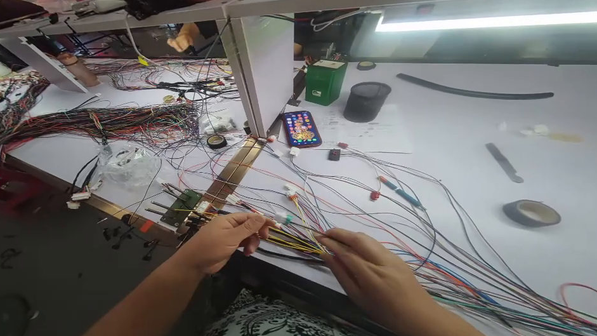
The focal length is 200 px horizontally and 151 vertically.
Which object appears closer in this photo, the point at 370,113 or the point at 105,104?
the point at 370,113

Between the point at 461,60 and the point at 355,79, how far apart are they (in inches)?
32.10

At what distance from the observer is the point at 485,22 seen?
27.5cm

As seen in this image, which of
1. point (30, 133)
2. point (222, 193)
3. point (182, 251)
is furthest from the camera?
point (30, 133)

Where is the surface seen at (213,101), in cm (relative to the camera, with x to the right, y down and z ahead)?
(-29.1, -31.0, 62.3)

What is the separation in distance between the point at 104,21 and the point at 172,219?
0.56m

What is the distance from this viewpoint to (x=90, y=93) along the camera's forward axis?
2.331ft

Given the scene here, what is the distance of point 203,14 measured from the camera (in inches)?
9.15

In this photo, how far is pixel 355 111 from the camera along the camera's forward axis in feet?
1.80

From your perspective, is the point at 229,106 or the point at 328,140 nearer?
the point at 328,140

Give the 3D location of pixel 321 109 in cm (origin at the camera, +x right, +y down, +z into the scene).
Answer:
(6.5, -23.3, 61.3)

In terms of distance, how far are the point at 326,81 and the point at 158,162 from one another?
53.1 cm

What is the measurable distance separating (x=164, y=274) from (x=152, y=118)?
587 mm

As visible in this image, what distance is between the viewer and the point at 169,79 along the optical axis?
0.73m

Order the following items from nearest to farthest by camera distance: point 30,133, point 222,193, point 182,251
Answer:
point 182,251 → point 222,193 → point 30,133

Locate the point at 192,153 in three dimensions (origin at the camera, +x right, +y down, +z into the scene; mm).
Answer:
(-285, -51, 492)

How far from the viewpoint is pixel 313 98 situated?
24.29 inches

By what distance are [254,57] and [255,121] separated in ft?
0.63

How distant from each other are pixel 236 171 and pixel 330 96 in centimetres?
39.0

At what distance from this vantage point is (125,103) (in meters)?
0.64

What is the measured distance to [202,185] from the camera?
17.21 inches

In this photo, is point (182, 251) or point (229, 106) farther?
point (229, 106)

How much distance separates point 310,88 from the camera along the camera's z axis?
575 millimetres
